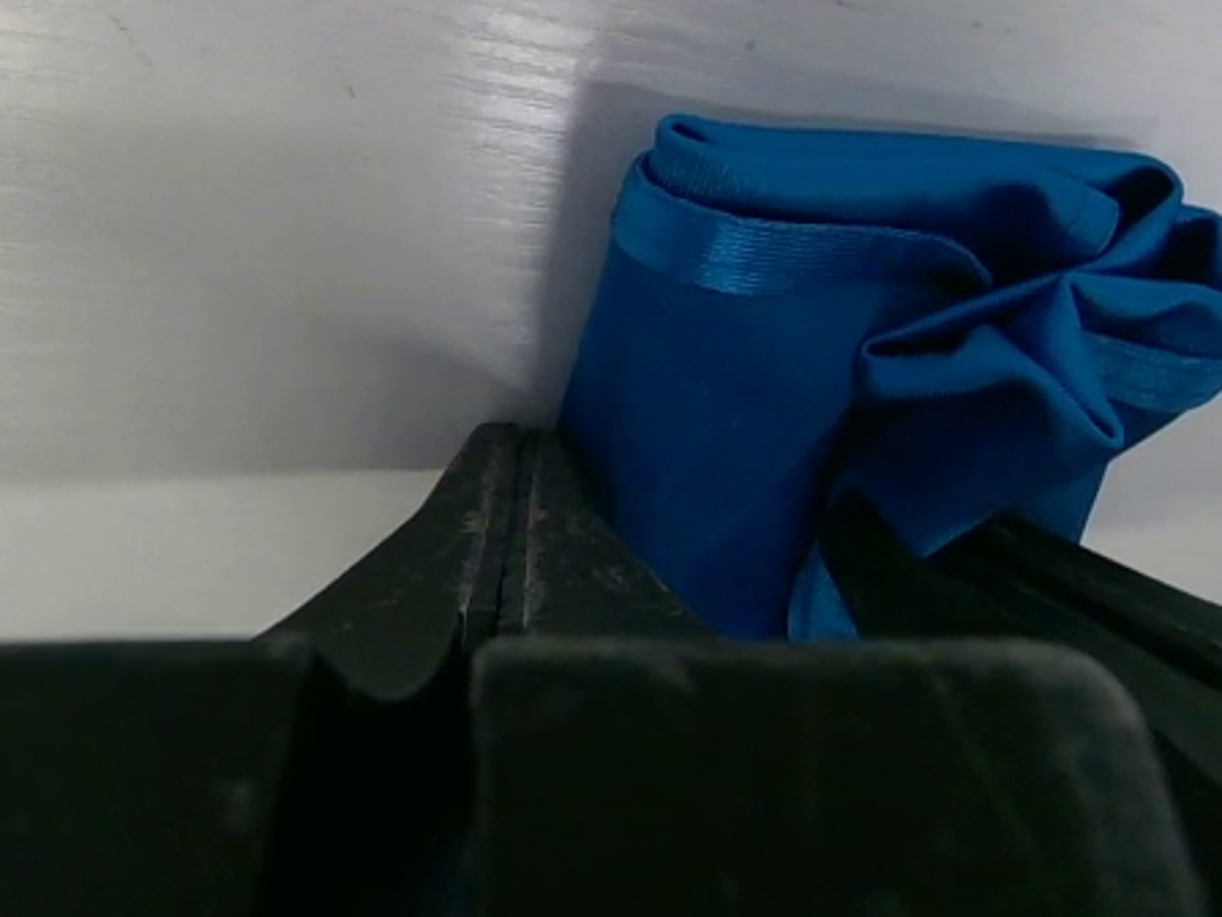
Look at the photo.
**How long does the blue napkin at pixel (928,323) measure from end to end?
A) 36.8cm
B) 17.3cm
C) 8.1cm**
C

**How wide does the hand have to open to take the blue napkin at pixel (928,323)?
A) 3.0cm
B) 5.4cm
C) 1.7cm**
B

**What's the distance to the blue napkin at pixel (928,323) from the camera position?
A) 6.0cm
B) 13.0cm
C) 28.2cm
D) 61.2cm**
B

